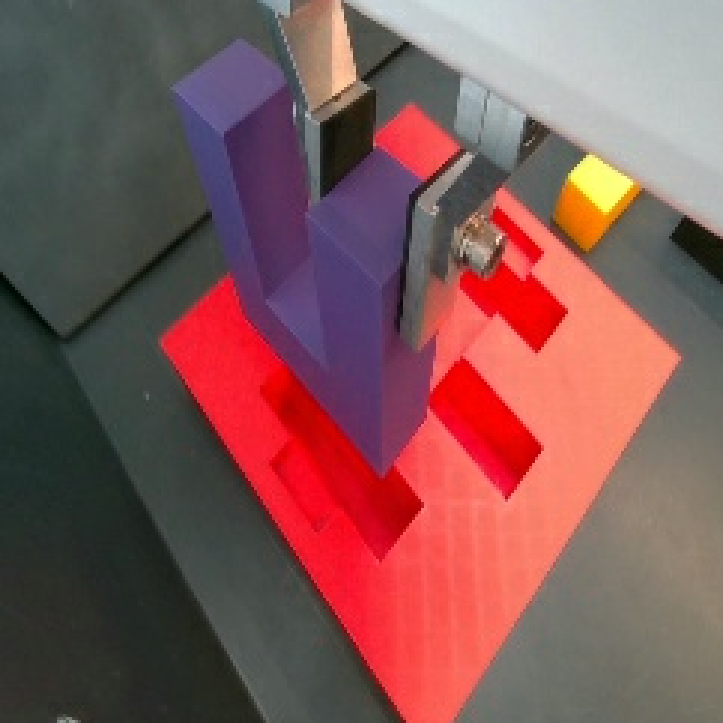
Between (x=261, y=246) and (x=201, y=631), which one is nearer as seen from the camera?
(x=261, y=246)

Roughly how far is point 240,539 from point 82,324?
181 mm

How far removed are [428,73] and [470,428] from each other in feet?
0.918

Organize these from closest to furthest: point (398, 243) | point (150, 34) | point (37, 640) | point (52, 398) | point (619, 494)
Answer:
point (398, 243)
point (37, 640)
point (52, 398)
point (619, 494)
point (150, 34)

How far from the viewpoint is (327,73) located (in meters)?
0.126

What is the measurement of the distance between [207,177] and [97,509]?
0.170 m

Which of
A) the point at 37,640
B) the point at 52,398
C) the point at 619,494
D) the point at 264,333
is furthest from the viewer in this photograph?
the point at 619,494

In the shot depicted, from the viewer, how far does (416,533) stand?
0.249 m

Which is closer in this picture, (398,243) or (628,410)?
(398,243)

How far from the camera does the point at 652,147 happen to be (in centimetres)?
6.3

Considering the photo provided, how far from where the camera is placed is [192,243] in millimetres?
382

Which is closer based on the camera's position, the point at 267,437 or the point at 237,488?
the point at 267,437

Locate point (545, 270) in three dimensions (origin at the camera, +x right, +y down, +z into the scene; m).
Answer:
(0.120, -0.045, 0.310)

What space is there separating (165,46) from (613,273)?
0.372 metres

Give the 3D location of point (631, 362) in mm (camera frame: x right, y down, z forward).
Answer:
(164, 1, 287)

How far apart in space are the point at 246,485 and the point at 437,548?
0.134 m

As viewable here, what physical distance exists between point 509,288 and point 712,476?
0.165 m

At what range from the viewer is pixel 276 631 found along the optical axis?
0.279 m

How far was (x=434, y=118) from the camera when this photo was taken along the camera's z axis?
1.427ft

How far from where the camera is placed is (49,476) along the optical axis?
24.4 cm

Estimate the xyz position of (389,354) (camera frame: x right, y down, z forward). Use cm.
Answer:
(0.9, -0.2, 14.4)

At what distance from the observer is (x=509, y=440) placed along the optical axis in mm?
293

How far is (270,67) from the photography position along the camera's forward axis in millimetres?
163
